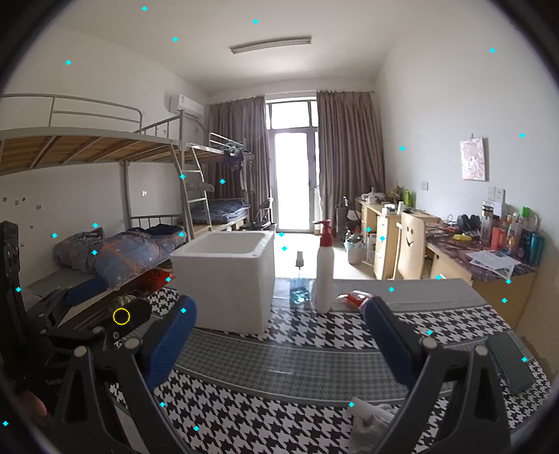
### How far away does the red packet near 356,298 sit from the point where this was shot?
0.44 m

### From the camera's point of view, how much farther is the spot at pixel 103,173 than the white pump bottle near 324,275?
1.33 m

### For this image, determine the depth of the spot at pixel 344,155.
3.48 m

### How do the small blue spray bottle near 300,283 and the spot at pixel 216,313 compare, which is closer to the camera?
the spot at pixel 216,313

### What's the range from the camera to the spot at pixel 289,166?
3.88 m

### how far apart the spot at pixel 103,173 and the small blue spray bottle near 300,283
2.58 m

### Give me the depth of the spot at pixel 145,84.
2.03 m

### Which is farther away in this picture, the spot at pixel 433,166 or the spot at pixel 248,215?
the spot at pixel 248,215

